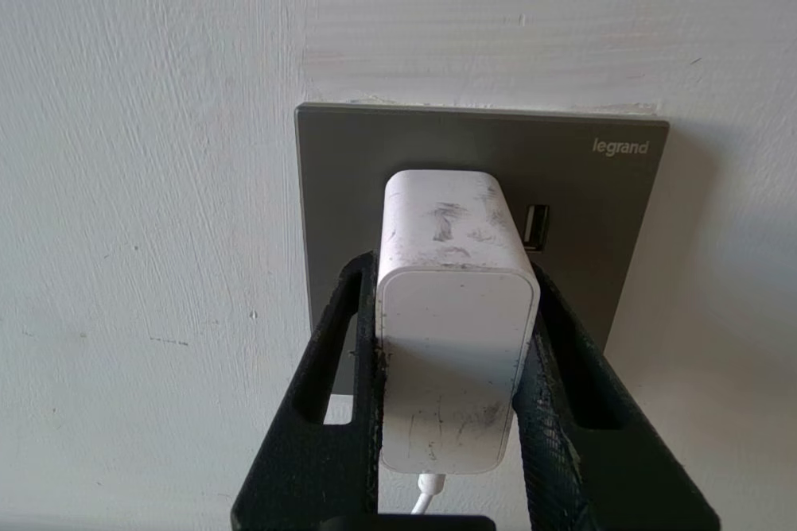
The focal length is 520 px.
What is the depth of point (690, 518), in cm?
6.5
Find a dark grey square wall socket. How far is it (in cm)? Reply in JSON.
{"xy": [572, 164], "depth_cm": 13.0}
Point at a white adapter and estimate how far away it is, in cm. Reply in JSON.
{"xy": [458, 284], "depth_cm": 9.2}
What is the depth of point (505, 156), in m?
0.13
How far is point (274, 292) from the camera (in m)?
0.16
